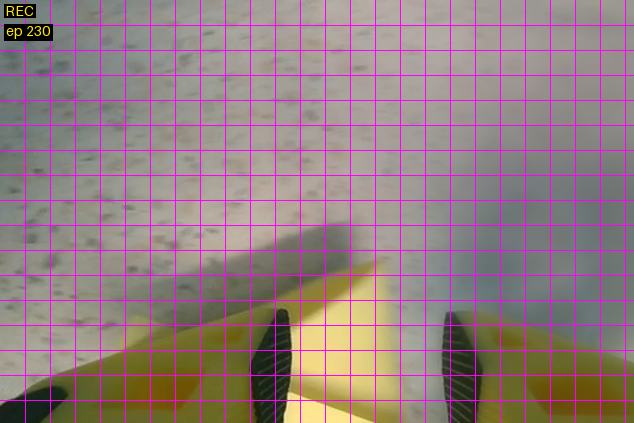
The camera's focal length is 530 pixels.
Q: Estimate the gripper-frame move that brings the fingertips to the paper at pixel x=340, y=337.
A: Move the gripper 0.8 centimeters left, 5.2 centimeters down and 4.7 centimeters forward.
